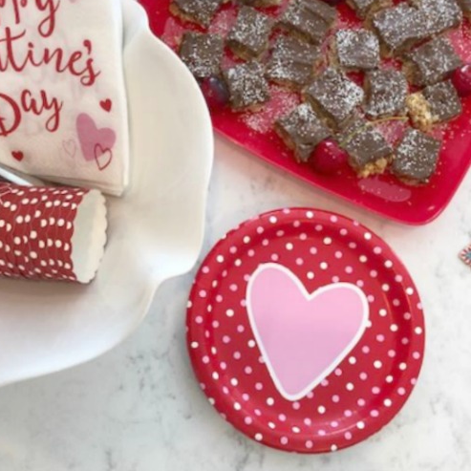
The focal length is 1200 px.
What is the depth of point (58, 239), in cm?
70.9
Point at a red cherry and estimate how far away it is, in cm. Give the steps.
Position in the image: (328, 158)
Opposite edges: (310, 161), (345, 154)
Span in pixels = sqrt((345 - 310)^2 + (161 - 154)^2) = 36 px
Physical span ≈ 2.6 cm
Distance from the camera = focal length * physical span / span in pixels = 1200 * 2.6 / 36 = 86.7 cm
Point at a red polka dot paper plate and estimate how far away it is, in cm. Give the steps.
Position in the image: (305, 331)
Opposite edges: (246, 222), (366, 438)
Span in pixels = sqrt((366 - 246)^2 + (438 - 222)^2) = 247 px
Physical span ≈ 17.2 cm
Distance from the camera = focal length * physical span / span in pixels = 1200 * 17.2 / 247 = 83.6 cm
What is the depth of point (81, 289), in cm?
73.1
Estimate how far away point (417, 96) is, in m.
0.884
